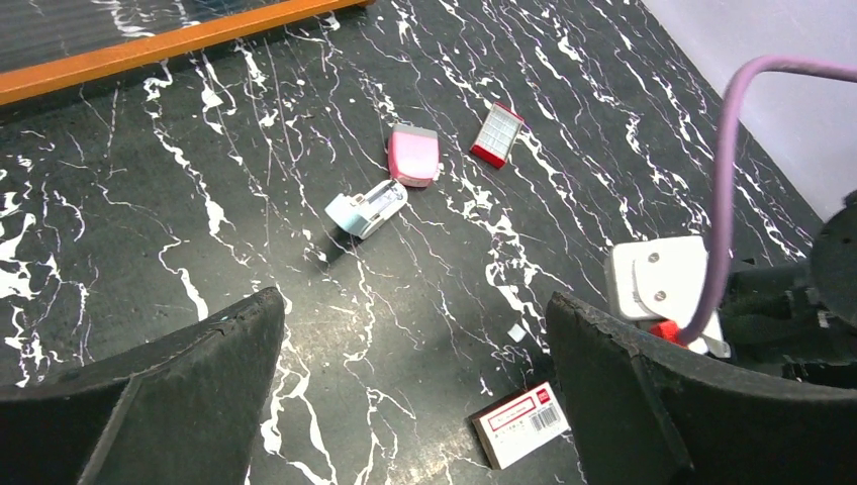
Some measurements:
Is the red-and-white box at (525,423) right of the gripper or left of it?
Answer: Right
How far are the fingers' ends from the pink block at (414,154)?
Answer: 25.5 cm
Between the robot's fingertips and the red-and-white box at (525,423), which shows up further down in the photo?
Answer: The red-and-white box at (525,423)
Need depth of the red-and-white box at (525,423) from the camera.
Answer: 32.6 cm
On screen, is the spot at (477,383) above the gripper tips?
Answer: No
